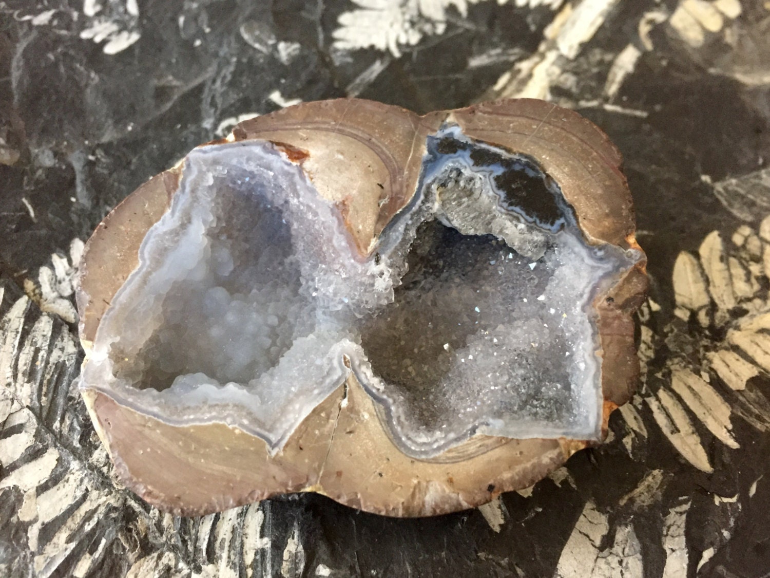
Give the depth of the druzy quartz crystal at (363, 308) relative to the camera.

11.0 cm

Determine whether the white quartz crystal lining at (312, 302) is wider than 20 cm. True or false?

false

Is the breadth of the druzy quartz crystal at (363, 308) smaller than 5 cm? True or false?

false

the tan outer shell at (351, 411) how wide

8.3 cm

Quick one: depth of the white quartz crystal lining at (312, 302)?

11.2 cm

